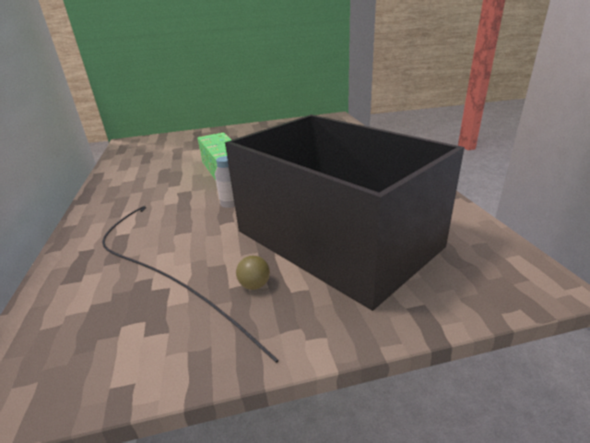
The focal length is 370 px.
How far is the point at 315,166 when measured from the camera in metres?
0.751

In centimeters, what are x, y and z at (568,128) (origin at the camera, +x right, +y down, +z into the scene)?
(105.3, -35.7, 143.4)

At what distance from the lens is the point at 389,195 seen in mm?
419

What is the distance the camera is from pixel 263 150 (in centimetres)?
65.2

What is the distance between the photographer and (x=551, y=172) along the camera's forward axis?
5.045 ft

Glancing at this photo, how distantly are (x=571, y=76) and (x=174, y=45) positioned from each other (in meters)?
1.419

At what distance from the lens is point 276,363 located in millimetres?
431

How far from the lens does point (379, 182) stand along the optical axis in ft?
2.125

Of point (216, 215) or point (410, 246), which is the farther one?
point (216, 215)

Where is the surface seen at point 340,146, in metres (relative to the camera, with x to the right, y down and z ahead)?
(0.083, -0.137, 0.680)

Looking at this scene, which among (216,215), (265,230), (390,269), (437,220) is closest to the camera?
(390,269)

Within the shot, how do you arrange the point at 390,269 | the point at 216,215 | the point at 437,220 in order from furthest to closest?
the point at 216,215 > the point at 437,220 > the point at 390,269

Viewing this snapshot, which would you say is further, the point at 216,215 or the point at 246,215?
the point at 216,215

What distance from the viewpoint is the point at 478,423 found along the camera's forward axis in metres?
1.201

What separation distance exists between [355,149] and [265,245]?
232mm

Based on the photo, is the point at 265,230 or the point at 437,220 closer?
the point at 437,220

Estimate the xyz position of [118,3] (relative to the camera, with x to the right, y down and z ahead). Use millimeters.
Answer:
(-498, -615, 1050)

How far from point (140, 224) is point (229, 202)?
0.176 meters

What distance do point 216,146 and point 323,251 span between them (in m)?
0.489

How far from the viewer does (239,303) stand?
52.1 cm

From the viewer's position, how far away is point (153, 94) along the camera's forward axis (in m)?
1.185

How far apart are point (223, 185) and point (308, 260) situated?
0.279 m

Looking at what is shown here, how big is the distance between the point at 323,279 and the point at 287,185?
0.147m
